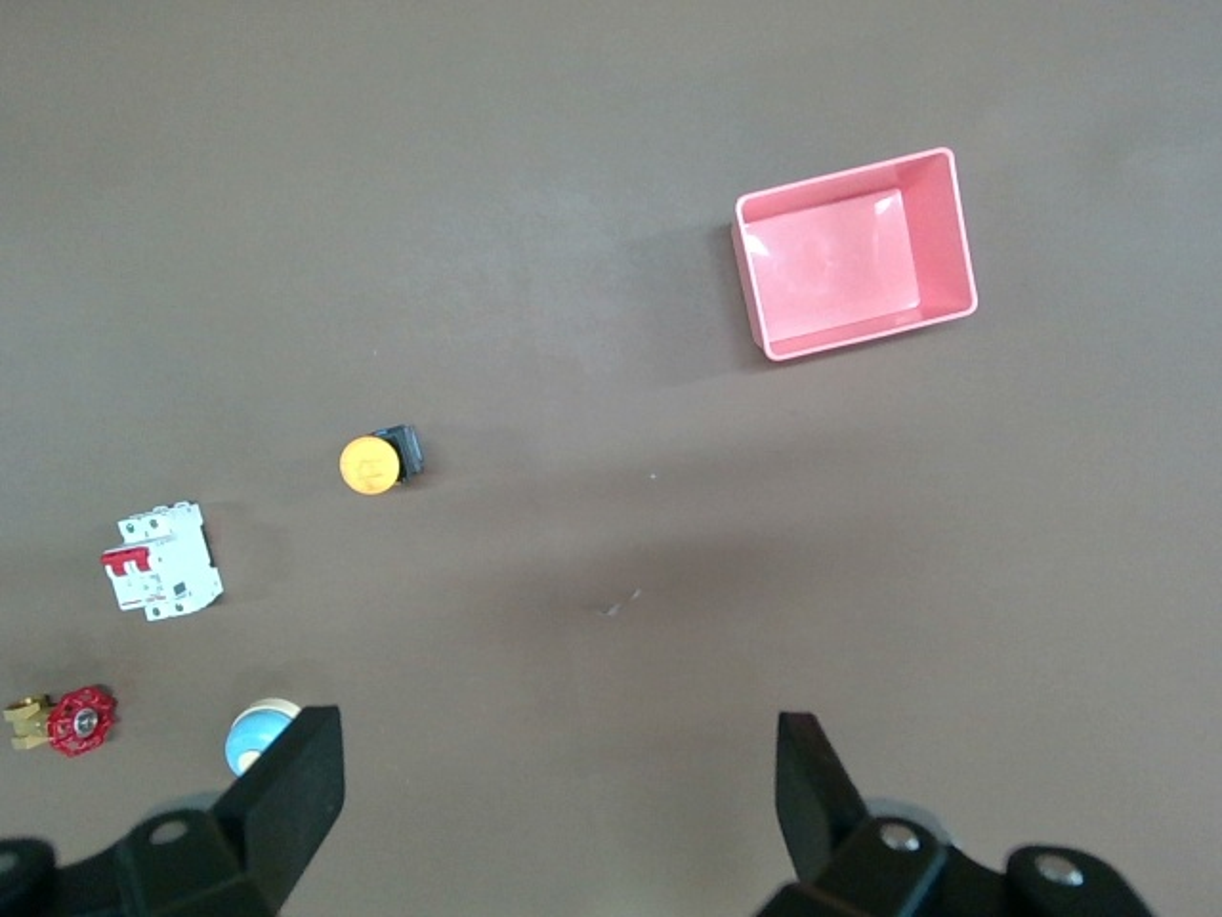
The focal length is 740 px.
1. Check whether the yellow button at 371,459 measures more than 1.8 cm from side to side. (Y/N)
Y
